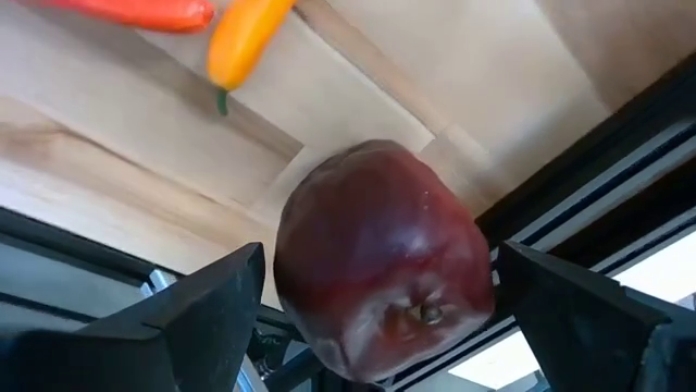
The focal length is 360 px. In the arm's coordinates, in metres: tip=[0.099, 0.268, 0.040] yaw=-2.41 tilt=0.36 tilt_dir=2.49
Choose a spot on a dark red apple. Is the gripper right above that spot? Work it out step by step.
Dark red apple: at (380, 271)
Going straight down, the gripper lands at: (389, 257)
Offset right in the picture ≈ -0.005 m
Offset up in the picture ≈ 0.011 m, after correcting for the viewing angle (in raw pixels, the point is below the landing spot)
Picture right, in the arm's axes = (cos(yaw), sin(yaw)) = (cos(-2.41), sin(-2.41)) = (-0.744, -0.668)
Picture up, in the arm's axes = (-sin(yaw), cos(yaw)) = (0.668, -0.744)
Move = offset right × picture right + offset up × picture up = -0.005 × (-0.744, -0.668) + 0.011 × (0.668, -0.744) = (0.011, -0.005) m
New position = tip + move = (0.099, 0.268) + (0.011, -0.005) = (0.110, 0.263) m
Length of the move = √(0.011² + (-0.005)²) = 0.012 m
Lined up (within 0.02 m)? 0.012 < 0.02, so yes
